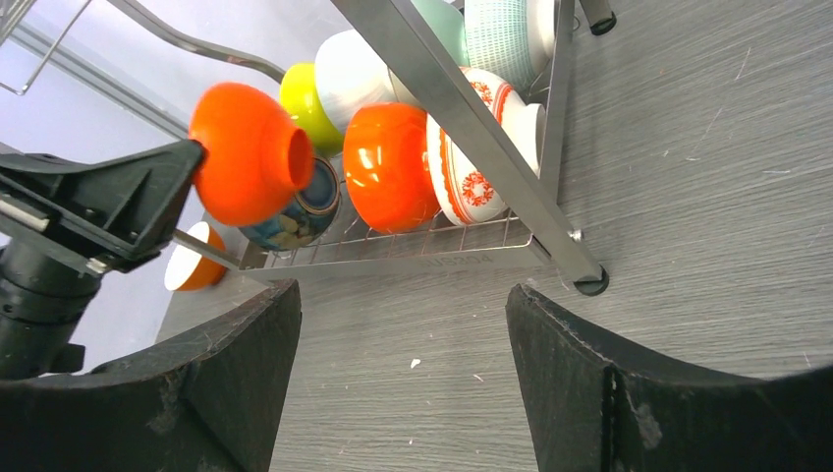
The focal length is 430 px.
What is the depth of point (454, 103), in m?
0.17
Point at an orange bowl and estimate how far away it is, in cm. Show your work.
Position in the image: (386, 156)
Edges: (379, 103), (397, 231)
Span in the image = √((397 − 379)² + (231 − 103)²) = 129 px
Actual span ≈ 10.1 cm
Distance = focal length × actual span ÷ span in the image = 430 × 10.1 ÷ 129 = 33.7 cm
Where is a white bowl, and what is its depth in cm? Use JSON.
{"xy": [354, 86], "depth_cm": 40.1}
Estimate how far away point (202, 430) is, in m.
0.08
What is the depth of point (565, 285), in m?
0.31
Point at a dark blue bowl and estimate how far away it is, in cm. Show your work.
Position in the image: (296, 226)
Edges: (263, 247), (337, 179)
Span in the image = √((337 − 263)² + (247 − 179)²) = 100 px
Actual span ≈ 10.0 cm
Distance = focal length × actual span ÷ span in the image = 430 × 10.0 ÷ 100 = 43.0 cm
